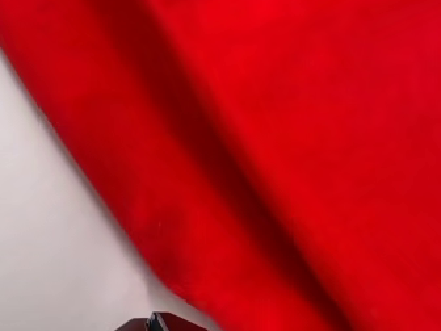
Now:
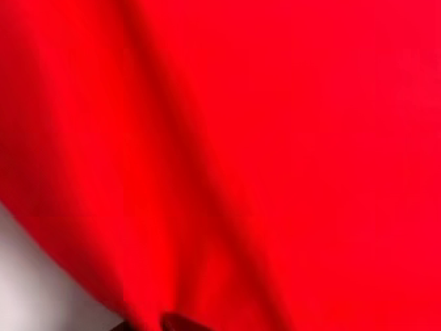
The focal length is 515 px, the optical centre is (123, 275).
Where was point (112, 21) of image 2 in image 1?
[327, 237]
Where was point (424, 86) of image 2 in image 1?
out of view
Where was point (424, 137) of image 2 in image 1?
out of view
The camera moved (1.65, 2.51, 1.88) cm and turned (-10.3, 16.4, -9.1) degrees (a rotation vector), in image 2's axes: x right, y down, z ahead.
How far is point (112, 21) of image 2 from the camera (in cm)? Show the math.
Match in image 1: (327, 237)
Lens distortion: small
Without the rotation = (327, 237) rotated by (10.3, -16.4, 9.1) degrees = (183, 168)
Parallax in y = 168 - 21 = 147 px
Pixels from centre = 168 - 275 = -107 px
Depth = (focal length · move down - pixels from centre · move ahead) / parallax = (515 · 2.51 - (-107) · 1.88) / 147 = (1292.65 - (-201.16)) / 147 = 1493.81 / 147 = 10.2 cm
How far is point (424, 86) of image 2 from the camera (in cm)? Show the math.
Match in image 1: out of view, so can't triangulate
Estimated depth ≈ 12.7 cm
